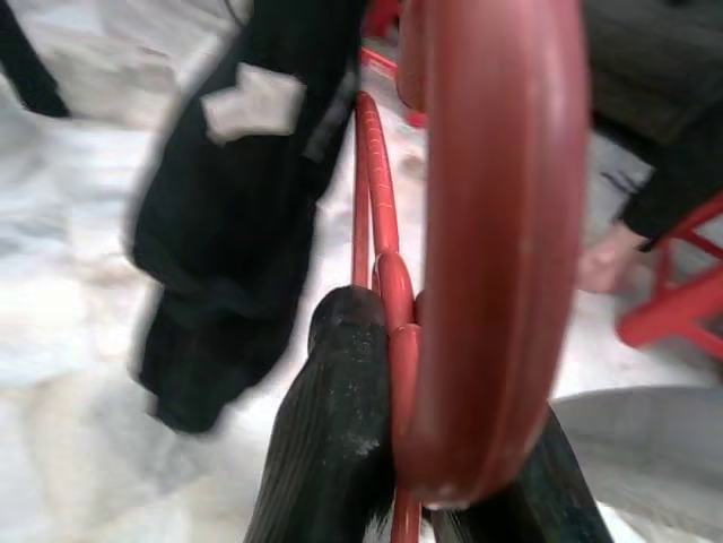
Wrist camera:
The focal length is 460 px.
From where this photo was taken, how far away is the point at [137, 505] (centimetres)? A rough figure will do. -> 69 cm
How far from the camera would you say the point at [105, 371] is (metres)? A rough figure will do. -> 0.79 m
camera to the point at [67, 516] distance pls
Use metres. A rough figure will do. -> 0.67 m
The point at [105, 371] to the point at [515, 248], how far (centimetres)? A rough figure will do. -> 90 cm
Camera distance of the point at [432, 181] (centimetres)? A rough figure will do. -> 6 cm
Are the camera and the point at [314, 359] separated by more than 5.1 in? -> no
